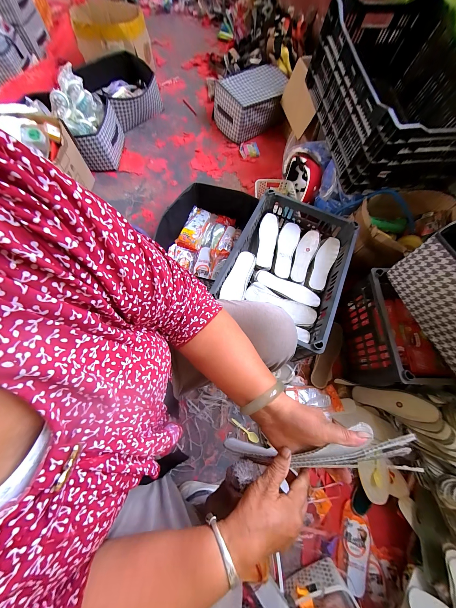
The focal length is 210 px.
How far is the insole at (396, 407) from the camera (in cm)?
64.2
